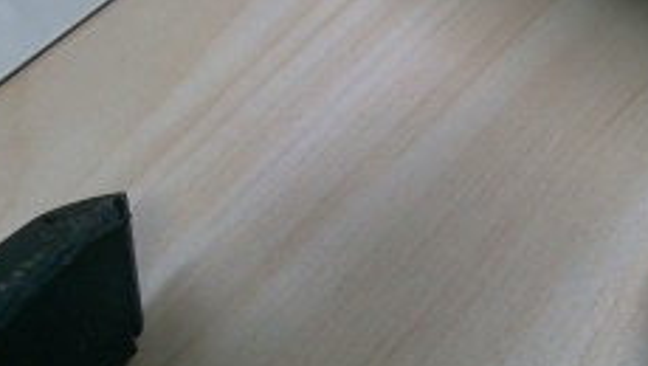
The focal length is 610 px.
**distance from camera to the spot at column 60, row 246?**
The camera is 0.071 m from the spot at column 60, row 246.

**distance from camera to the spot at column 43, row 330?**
The camera is 0.066 m from the spot at column 43, row 330.

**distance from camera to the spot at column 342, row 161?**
The camera is 0.110 m from the spot at column 342, row 161.

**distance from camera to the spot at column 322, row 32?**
The camera is 0.123 m from the spot at column 322, row 32.

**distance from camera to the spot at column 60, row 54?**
The camera is 0.126 m from the spot at column 60, row 54.

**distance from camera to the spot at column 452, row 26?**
The camera is 0.122 m from the spot at column 452, row 26.

